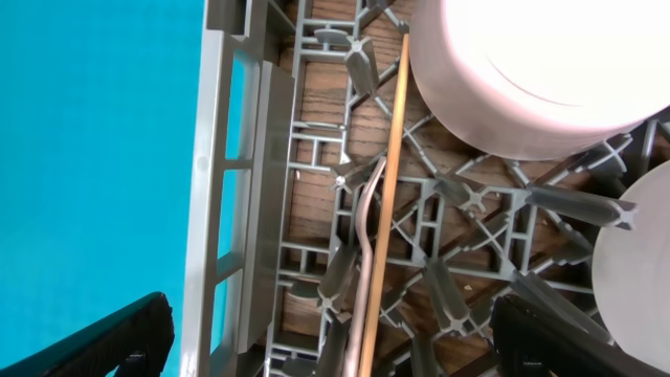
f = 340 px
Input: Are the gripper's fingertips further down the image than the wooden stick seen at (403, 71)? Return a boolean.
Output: True.
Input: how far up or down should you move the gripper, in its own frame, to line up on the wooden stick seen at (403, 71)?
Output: Up: 5.2 centimetres.
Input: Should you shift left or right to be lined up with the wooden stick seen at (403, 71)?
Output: Right.
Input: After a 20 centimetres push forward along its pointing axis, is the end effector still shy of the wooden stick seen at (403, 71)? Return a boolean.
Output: False
